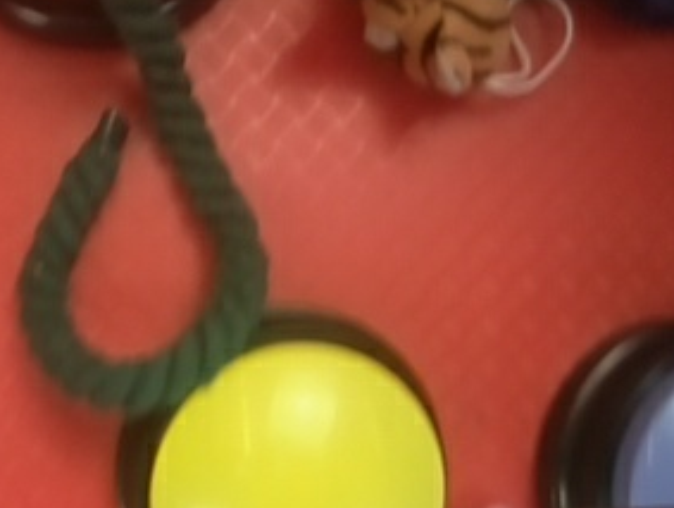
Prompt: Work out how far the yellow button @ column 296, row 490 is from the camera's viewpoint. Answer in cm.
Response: Around 17.3 cm.

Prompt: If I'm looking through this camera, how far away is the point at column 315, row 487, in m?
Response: Around 0.174 m.

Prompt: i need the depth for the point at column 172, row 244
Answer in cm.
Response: Around 20.5 cm.

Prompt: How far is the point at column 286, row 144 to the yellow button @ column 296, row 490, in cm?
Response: Around 9.2 cm.

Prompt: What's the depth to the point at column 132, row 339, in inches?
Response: Around 7.9 in.

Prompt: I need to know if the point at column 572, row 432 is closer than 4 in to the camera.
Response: No.

